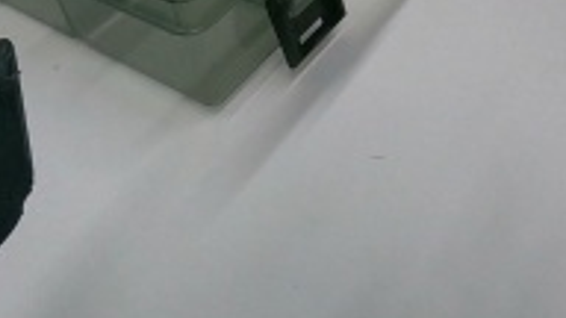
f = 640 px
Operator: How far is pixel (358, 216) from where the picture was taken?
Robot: Approximately 16.2 cm
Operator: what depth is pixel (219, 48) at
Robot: Approximately 17.4 cm
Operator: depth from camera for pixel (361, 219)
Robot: Approximately 16.2 cm
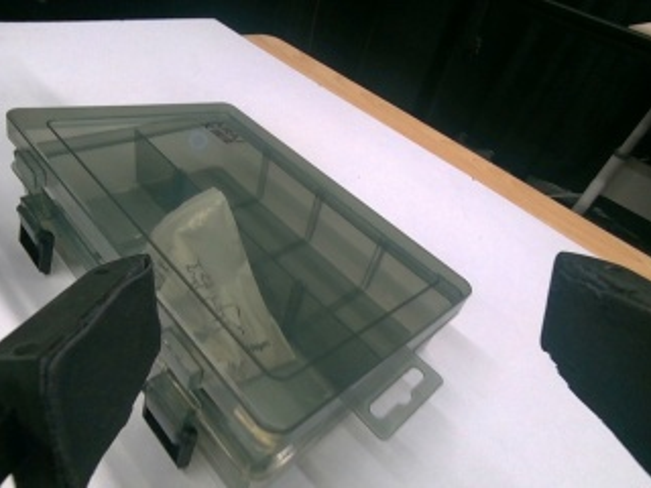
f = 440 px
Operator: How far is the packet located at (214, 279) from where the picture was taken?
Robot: Approximately 19.6 cm
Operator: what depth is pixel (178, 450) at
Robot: Approximately 15.4 cm
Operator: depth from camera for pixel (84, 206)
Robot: Approximately 17.1 cm
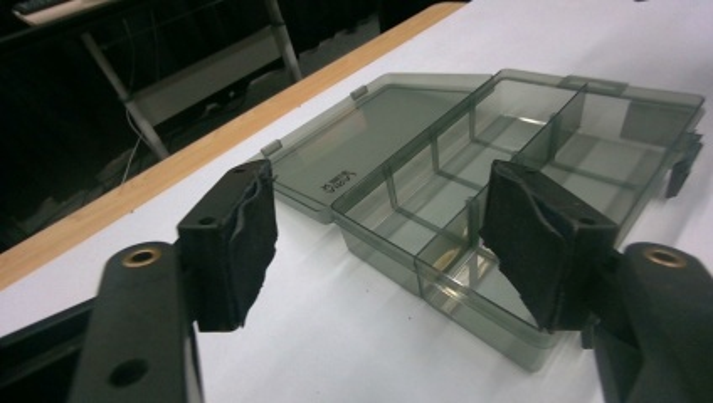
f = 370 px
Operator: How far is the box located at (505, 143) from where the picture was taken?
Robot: Approximately 28.8 cm
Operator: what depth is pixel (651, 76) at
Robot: Approximately 31.4 cm
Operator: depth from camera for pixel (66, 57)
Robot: Approximately 152.9 cm
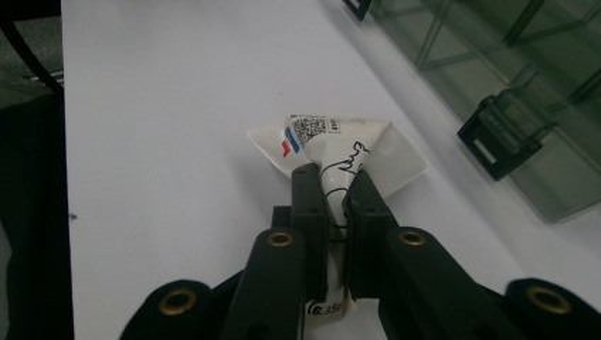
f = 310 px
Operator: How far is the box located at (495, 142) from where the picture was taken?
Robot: Approximately 12.1 cm
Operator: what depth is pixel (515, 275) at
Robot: Approximately 11.3 cm
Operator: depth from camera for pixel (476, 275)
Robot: Approximately 11.3 cm
